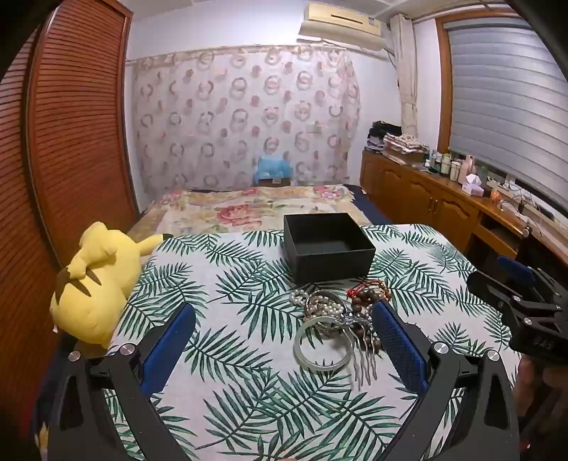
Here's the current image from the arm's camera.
Q1. Is the bed at (249, 209) nearer the camera than the leaf-print tablecloth at (231, 284) is? Answer yes or no.
A1. no

Q2. Depth-wise, how much farther is the point at (108, 238) than the silver hair comb at (364, 358), in cm?
A2. 27.8 cm

Q3. What depth would a depth sensor at the camera report for the point at (370, 109), in cm?
A3. 189.3 cm

Q4. From this vantage point, how far off is the point at (181, 98), in cm?
A4. 157.2 cm

